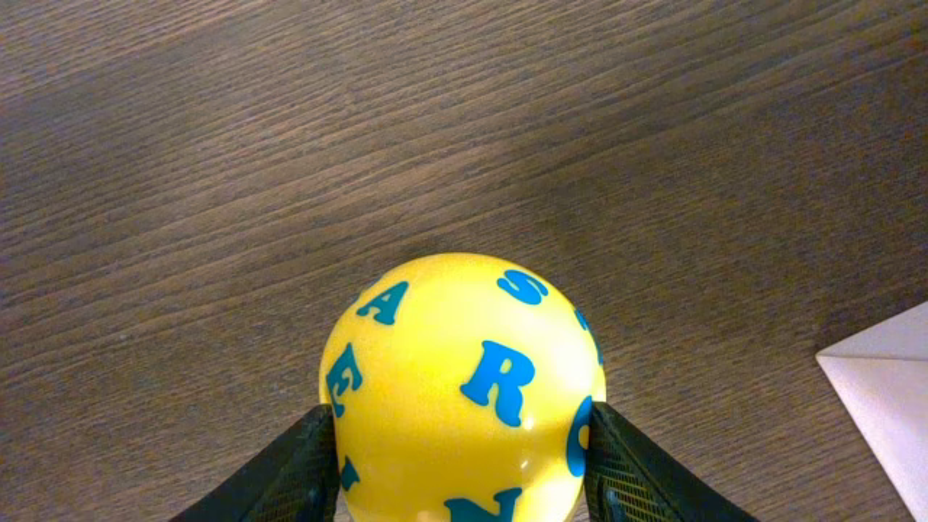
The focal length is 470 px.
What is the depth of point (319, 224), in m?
0.156
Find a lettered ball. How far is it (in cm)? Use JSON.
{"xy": [461, 379], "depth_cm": 8.4}
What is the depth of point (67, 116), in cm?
17.4
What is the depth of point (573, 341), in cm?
9.6
